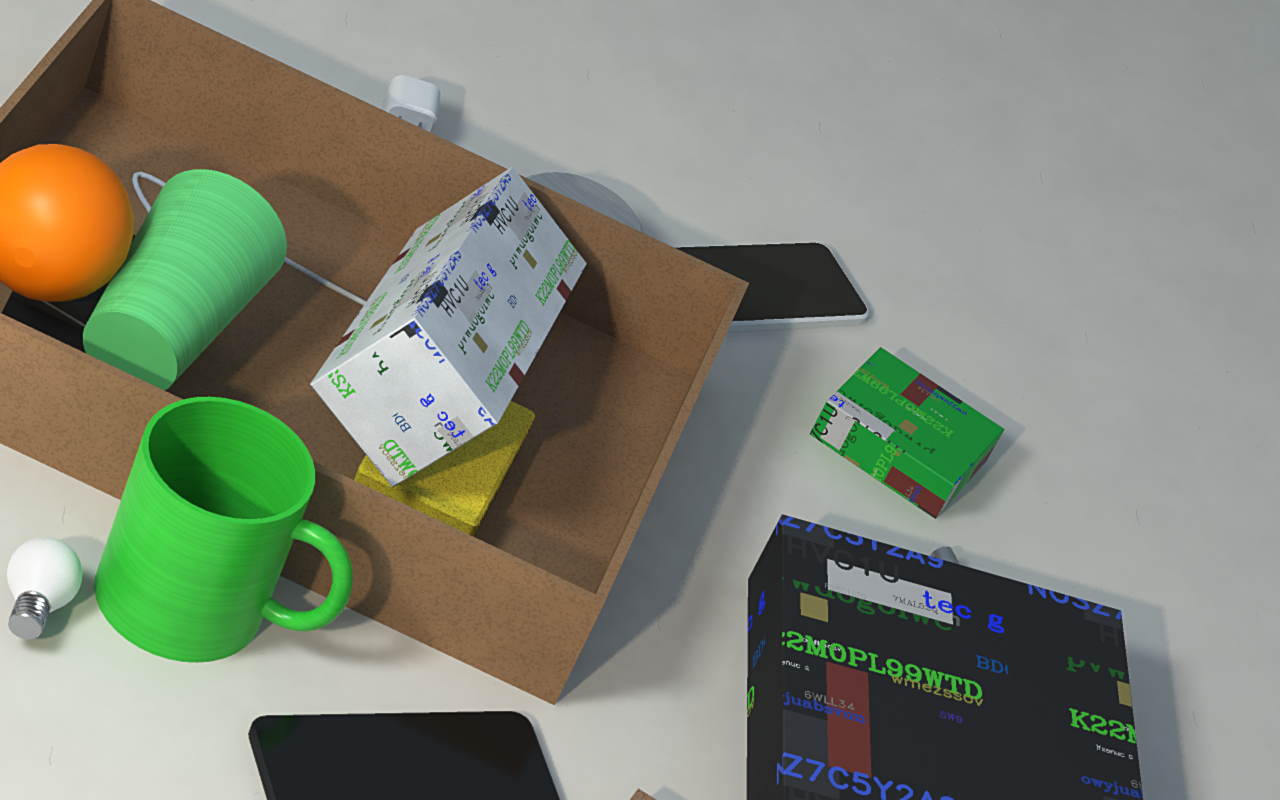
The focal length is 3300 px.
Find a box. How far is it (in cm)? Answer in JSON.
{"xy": [906, 432], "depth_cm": 188.9}
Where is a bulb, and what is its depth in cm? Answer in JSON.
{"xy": [41, 583], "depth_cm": 157.3}
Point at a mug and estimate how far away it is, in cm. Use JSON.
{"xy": [204, 559], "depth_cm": 156.0}
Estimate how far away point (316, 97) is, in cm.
186.3
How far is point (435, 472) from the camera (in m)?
1.726
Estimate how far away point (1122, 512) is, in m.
1.951
